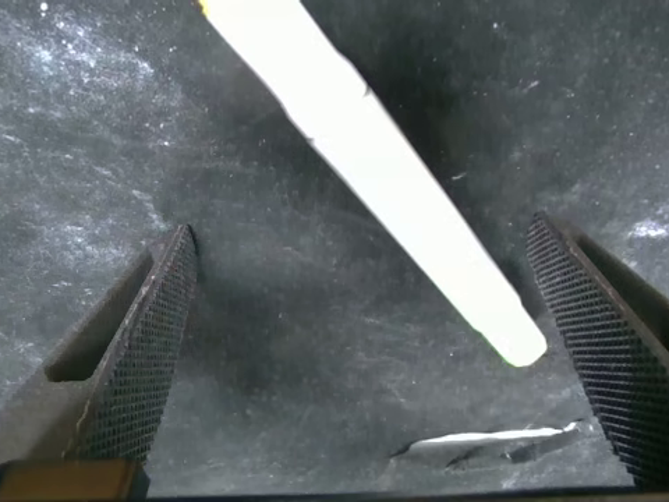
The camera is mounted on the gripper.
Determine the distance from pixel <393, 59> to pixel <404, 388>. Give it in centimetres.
I get 12.2 centimetres.
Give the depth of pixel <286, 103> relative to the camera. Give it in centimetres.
Depth: 10.0 centimetres.
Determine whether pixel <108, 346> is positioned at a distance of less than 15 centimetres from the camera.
Yes
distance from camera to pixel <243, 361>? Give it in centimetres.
About 15.0 centimetres.
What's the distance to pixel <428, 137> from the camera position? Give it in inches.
The camera is 4.5 inches from pixel <428, 137>.
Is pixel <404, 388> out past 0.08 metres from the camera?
Yes
